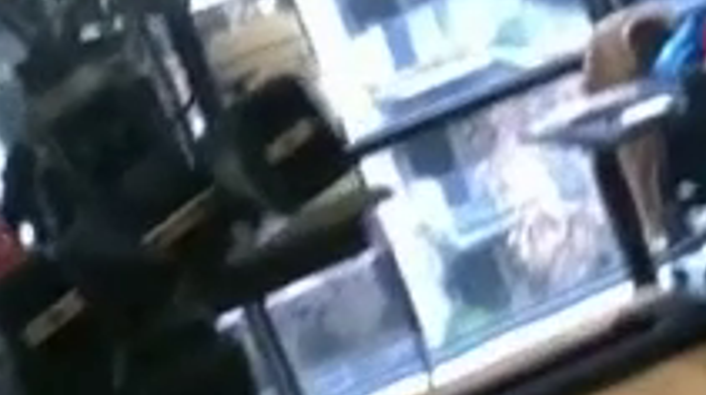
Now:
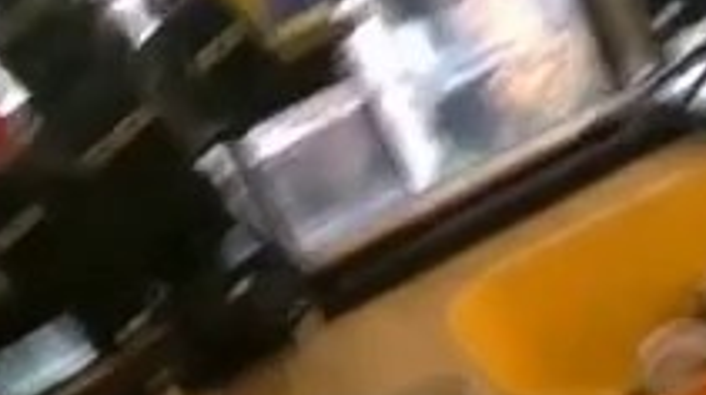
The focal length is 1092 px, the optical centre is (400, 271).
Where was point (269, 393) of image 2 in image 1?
out of view
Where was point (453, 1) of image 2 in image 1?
[472, 162]
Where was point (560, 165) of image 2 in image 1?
[592, 359]
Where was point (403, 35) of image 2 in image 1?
[420, 191]
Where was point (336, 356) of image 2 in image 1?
out of view
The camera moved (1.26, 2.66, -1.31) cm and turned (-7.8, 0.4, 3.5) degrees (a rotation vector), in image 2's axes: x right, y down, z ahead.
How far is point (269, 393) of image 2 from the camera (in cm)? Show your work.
In image 1: out of view, so can't triangulate
Estimated depth ≈ 70.1 cm
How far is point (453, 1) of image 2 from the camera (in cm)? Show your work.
In image 1: (472, 162)
Lens distortion: small
Without the rotation = (472, 162) rotated by (7.8, -0.4, -3.5) degrees = (454, 5)
Shift in y = 5 - 1 = 4 px, too small to triangulate
Estimated depth ≈ 346.9 cm
